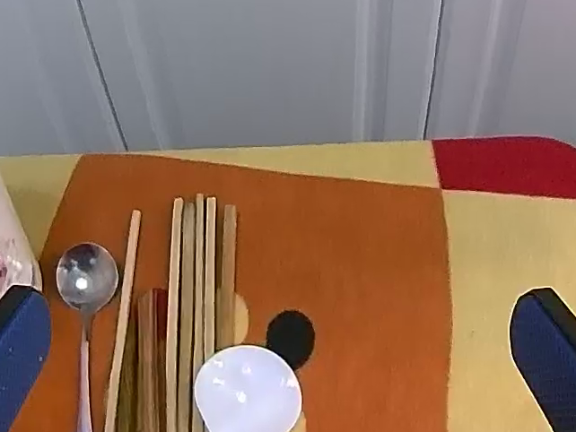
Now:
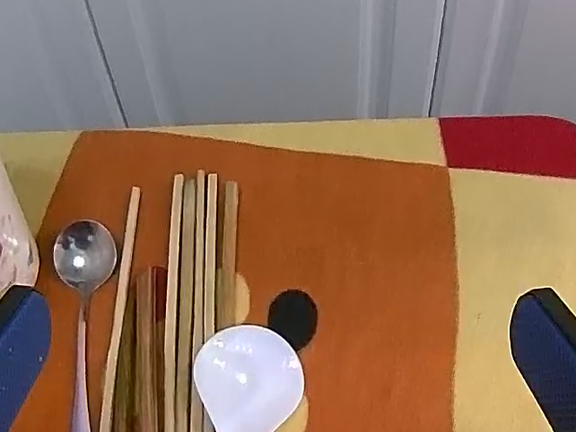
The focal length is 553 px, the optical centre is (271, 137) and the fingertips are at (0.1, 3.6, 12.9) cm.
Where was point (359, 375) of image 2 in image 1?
[355, 392]
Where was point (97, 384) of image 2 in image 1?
[100, 402]
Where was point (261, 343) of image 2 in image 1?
[259, 363]
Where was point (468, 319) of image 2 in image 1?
[462, 336]
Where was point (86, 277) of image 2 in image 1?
[88, 298]
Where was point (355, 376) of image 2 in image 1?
[351, 394]
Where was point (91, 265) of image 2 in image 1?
[94, 287]
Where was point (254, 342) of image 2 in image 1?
[252, 362]
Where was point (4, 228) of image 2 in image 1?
[8, 252]
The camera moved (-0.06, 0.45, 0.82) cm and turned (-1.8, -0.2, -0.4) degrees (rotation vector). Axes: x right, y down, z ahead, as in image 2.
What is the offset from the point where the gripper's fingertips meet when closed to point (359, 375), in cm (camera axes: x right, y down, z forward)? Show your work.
Same point in image 1: (355, 392)
Lens distortion: too large to triangulate
Estimated depth: about 25.7 cm
Right of the camera: about 4.4 cm
Down from the camera: about 11.9 cm
Offset = (right, down, depth) - fingertips = (4.4, 11.9, 25.7) - (0.1, 3.6, 12.9) = (4.3, 8.3, 12.8) cm
Between the fingers? no
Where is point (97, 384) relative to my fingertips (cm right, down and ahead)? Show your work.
Same point in image 1: (100, 402)
Lens distortion: too large to triangulate
Estimated depth: about 26.2 cm
Right of the camera: about -9.2 cm
Down from the camera: about 13.1 cm
Offset = (right, down, depth) - fingertips = (-9.2, 13.1, 26.2) - (0.1, 3.6, 12.9) = (-9.3, 9.5, 13.3) cm
Between the fingers? no
